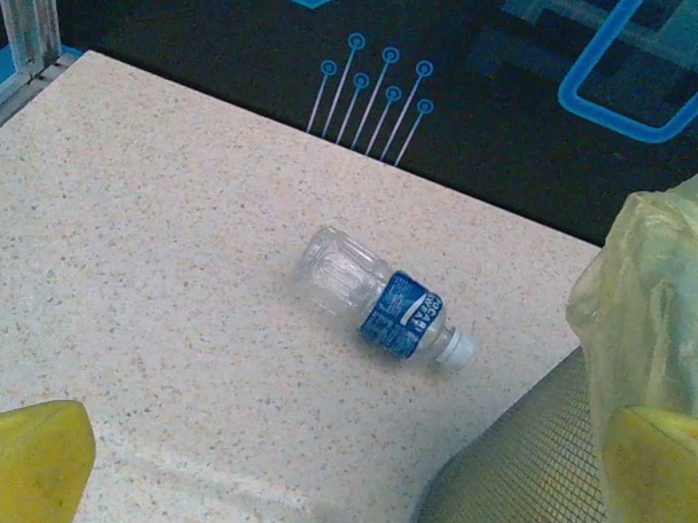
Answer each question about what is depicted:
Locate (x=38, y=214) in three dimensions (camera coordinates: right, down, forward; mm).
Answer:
(-262, -40, 430)

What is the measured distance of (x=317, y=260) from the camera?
0.428m

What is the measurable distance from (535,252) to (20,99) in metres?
0.585

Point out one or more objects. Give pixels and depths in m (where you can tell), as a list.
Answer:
- bag liner [674, 281]: 0.165 m
- clear blue-labelled bottle [381, 300]
- bin [514, 496]: 0.258 m

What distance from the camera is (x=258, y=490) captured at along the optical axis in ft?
1.187

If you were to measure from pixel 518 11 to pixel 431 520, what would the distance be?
0.424 meters

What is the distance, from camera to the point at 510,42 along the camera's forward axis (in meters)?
0.483

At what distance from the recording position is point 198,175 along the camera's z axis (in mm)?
509

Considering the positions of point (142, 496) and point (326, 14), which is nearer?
point (142, 496)

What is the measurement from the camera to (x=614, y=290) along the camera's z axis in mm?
189

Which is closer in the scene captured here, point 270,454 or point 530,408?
point 530,408

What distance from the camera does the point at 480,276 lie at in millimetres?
548

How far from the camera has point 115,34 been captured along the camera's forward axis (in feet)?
1.821

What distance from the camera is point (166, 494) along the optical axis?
342mm

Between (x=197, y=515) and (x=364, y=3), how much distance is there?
448 mm

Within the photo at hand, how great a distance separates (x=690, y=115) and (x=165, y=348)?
1.732 feet

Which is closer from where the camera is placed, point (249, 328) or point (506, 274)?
point (249, 328)

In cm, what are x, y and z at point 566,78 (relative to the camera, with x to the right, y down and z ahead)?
(21.1, -17.8, 49.9)
